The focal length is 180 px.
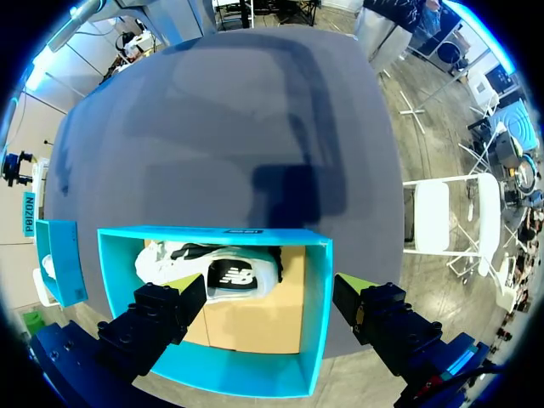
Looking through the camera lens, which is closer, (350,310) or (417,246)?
(350,310)

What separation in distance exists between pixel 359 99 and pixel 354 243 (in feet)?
1.135

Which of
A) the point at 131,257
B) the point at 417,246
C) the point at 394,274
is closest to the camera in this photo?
the point at 131,257

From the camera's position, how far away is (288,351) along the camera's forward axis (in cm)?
31.2

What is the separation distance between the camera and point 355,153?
0.338 m

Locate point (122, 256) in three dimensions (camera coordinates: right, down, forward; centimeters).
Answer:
(-29.7, 9.7, 26.1)

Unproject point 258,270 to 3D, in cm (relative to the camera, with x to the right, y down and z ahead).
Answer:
(-1.5, 8.0, 22.0)

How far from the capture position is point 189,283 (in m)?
0.088

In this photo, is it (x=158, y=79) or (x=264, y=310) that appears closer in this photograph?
(x=264, y=310)

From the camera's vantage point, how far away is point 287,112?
0.346 m

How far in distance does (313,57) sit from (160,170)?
19.42 inches

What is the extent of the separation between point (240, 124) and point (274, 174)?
0.132m

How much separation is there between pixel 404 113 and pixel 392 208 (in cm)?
149.5

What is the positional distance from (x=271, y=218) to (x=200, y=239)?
163 millimetres

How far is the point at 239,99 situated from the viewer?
350 mm

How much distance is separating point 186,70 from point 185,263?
512 mm

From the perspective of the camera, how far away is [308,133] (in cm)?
34.2

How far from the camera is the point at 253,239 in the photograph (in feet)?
0.638

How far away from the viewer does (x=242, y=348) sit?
315mm

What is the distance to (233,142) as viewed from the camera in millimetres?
345

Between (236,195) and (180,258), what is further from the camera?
(236,195)

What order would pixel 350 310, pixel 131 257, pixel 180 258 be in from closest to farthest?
pixel 350 310
pixel 180 258
pixel 131 257

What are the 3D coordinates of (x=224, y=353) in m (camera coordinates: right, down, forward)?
(-0.105, 0.334, 0.304)
